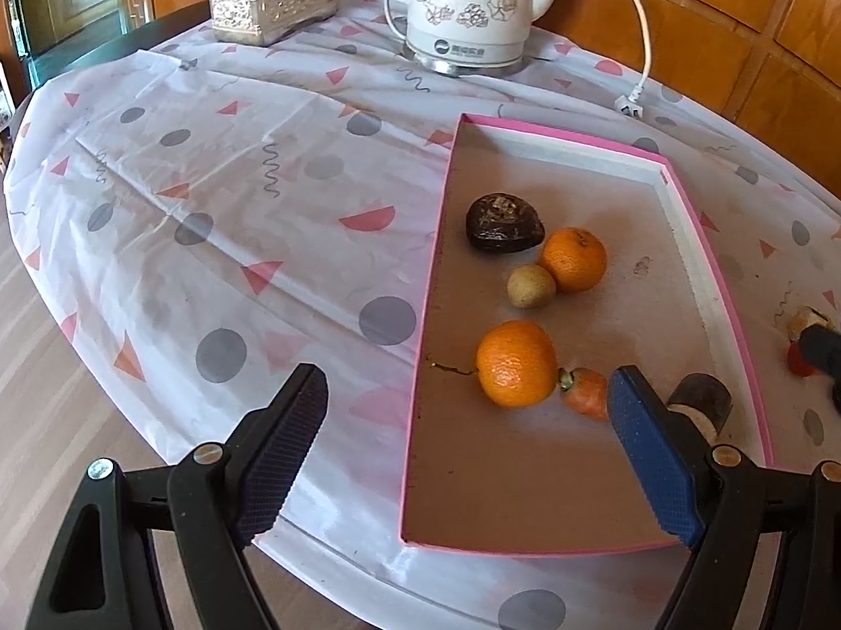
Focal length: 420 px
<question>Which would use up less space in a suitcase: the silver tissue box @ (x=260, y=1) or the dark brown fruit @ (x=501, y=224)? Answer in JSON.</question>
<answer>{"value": "the dark brown fruit"}</answer>
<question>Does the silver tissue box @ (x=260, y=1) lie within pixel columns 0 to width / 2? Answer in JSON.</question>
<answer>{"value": "yes"}</answer>
